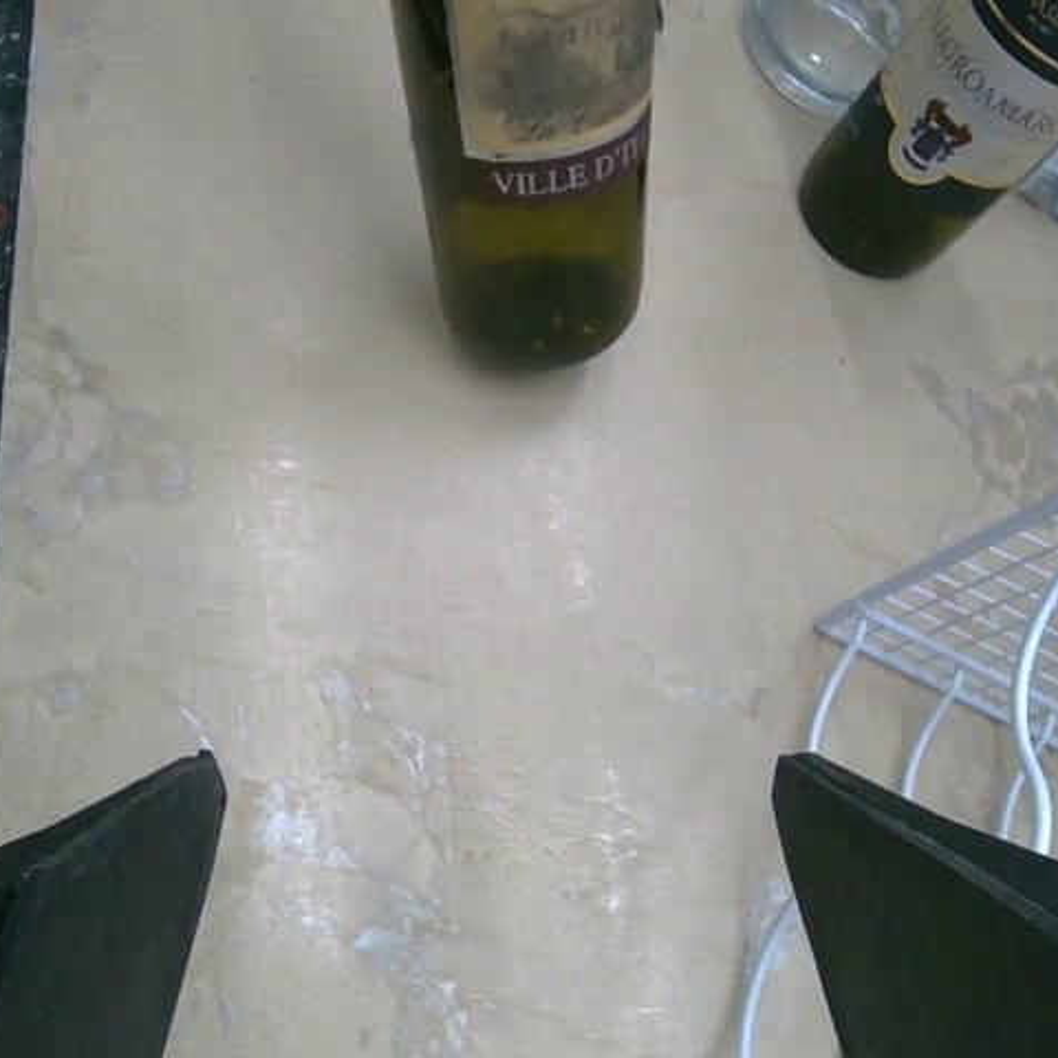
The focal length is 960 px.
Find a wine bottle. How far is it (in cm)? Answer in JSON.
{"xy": [525, 67], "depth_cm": 24.7}
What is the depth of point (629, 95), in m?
0.266
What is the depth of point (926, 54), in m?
0.354
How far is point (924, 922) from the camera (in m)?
0.096
